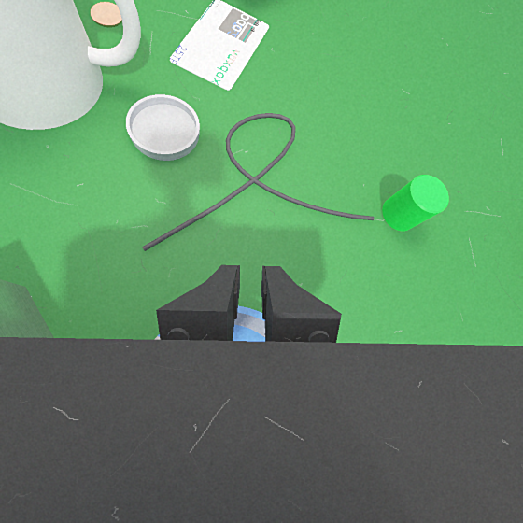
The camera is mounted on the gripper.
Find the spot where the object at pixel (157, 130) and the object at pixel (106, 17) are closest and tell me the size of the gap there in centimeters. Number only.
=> 8
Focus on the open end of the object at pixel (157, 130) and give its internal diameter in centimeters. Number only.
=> 5
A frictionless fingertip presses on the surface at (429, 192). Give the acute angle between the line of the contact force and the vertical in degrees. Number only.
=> 0
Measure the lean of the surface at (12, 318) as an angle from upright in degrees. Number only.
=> 0
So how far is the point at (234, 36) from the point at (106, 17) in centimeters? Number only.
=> 10
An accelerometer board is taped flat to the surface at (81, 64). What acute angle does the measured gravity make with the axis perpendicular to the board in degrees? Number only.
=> 90
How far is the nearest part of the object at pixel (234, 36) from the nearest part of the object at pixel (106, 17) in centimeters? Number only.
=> 5
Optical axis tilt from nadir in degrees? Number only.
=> 18
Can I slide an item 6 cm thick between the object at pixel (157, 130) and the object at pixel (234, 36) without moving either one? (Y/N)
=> N.
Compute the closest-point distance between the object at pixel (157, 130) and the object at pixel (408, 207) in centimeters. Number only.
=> 15
